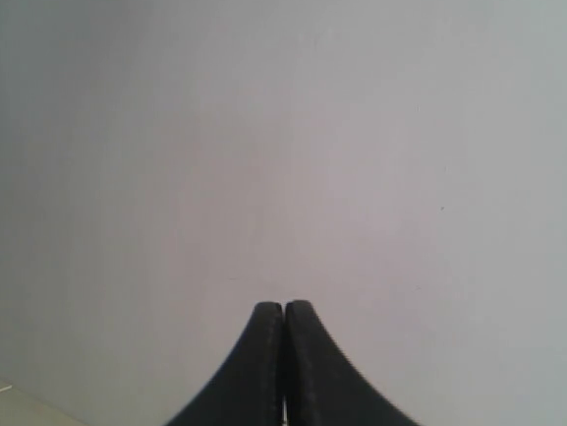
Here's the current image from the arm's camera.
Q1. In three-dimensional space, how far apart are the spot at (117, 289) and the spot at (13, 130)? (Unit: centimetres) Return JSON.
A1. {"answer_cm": 36.3}

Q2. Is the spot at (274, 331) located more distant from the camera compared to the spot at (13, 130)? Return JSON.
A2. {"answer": false}

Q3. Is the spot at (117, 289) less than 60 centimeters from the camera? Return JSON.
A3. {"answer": false}

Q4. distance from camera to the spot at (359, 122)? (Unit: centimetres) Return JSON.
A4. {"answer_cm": 65.4}

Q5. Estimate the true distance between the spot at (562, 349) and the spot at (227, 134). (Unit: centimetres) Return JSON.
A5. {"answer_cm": 52.1}

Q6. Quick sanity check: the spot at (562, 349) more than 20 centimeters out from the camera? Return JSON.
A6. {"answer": true}

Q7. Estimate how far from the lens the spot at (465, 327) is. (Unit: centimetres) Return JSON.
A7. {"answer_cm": 62.5}

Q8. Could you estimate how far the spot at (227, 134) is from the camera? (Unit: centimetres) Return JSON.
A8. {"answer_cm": 73.3}

